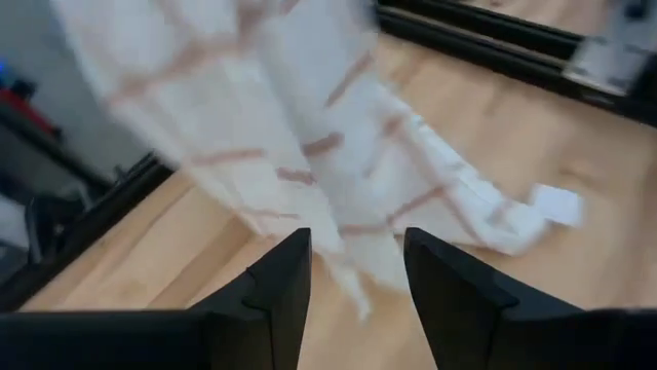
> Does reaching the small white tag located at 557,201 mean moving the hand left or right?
Right
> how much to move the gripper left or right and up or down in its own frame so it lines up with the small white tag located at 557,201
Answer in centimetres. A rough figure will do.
Right by 18 centimeters and down by 5 centimeters
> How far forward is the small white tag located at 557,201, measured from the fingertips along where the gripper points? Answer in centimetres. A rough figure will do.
16 centimeters
